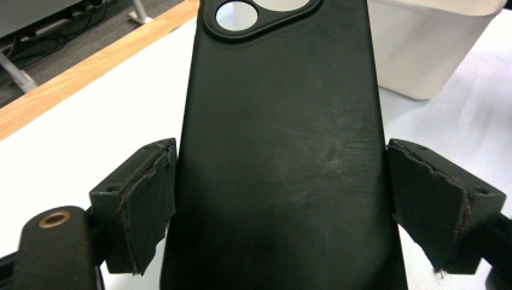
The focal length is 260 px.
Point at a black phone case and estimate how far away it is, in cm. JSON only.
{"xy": [281, 225], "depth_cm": 7.6}
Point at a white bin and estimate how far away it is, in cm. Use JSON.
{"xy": [428, 32], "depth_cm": 21.4}
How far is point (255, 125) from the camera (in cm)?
8.7
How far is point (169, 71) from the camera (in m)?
0.334
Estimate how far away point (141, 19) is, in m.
1.609
